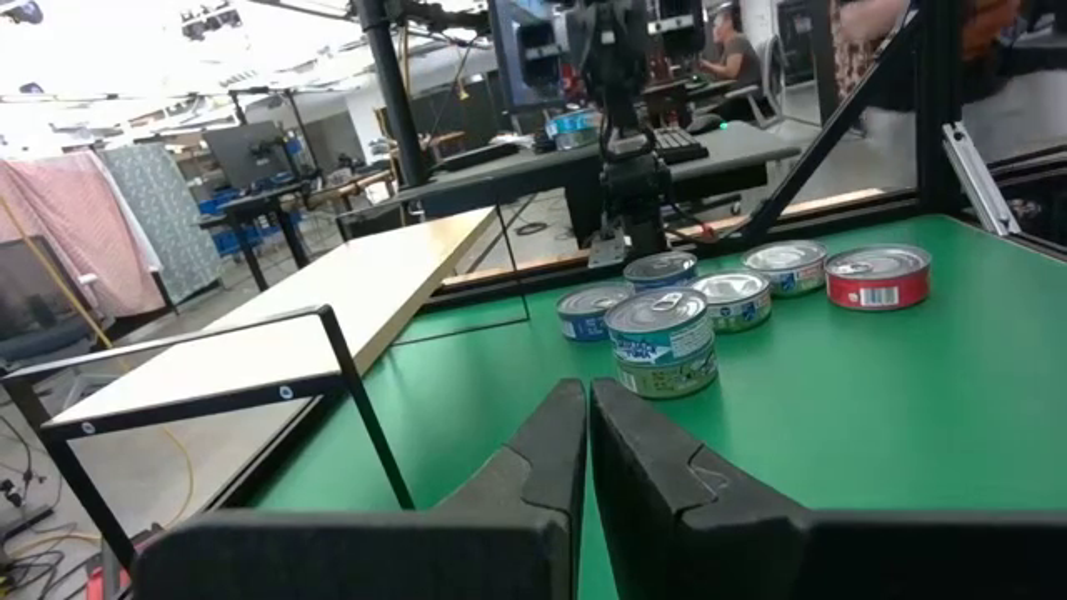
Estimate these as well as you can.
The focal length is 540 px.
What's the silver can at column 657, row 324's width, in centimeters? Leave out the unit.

8

